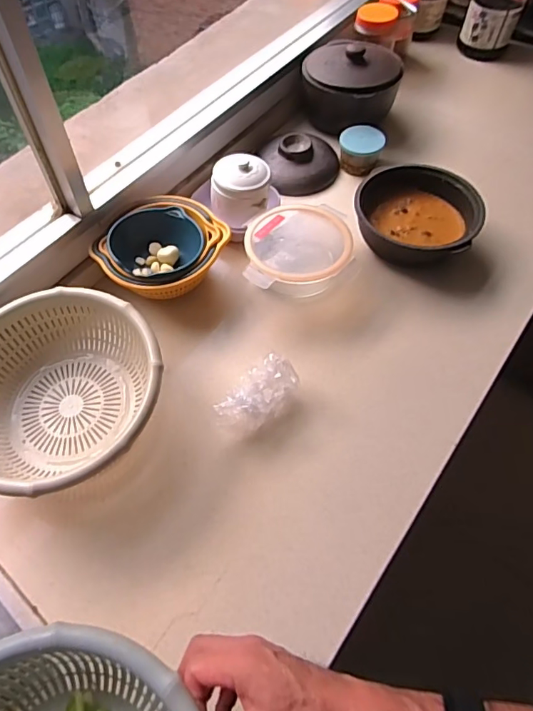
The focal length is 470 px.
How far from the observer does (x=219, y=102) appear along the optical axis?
2.830ft

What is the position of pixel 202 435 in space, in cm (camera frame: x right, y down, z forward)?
(-9.5, 10.6, 66.3)

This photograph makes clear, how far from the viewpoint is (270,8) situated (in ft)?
3.722

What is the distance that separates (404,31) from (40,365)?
112.0 cm

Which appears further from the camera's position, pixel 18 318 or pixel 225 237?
pixel 225 237

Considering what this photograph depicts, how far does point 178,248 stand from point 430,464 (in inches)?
19.38

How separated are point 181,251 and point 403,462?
46.2 centimetres

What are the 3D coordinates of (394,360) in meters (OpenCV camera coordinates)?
(0.183, 0.003, 0.736)

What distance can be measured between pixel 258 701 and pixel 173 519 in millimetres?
264

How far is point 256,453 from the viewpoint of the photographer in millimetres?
653

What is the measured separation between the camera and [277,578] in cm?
58.5

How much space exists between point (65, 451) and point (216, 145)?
2.034ft

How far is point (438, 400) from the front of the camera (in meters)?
0.708

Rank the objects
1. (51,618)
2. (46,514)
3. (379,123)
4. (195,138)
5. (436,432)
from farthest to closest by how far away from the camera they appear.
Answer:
(379,123) > (195,138) > (436,432) > (46,514) > (51,618)

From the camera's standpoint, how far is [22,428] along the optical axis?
2.138ft

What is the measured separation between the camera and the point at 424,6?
1.176 m

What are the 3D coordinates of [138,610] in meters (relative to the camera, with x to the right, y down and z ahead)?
(-0.153, 0.291, 0.562)

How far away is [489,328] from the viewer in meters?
0.762

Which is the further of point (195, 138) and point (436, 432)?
point (195, 138)

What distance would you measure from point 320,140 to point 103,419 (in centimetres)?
69.4

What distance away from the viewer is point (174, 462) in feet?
2.103

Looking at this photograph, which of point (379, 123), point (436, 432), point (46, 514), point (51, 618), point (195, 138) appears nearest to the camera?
point (51, 618)

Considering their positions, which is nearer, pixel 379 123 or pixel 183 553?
pixel 183 553
